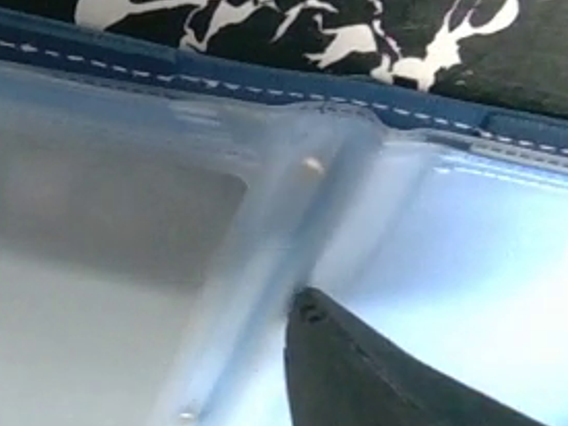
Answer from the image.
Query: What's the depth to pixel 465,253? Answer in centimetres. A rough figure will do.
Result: 14 cm.
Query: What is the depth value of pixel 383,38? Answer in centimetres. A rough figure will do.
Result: 12 cm.
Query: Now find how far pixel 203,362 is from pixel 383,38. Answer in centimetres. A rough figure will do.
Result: 7 cm.
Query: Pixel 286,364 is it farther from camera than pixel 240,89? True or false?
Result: True.
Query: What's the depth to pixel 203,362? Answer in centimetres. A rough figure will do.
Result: 16 cm.
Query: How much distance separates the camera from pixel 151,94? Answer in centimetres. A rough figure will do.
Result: 12 cm.
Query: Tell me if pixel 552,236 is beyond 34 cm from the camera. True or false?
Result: False.
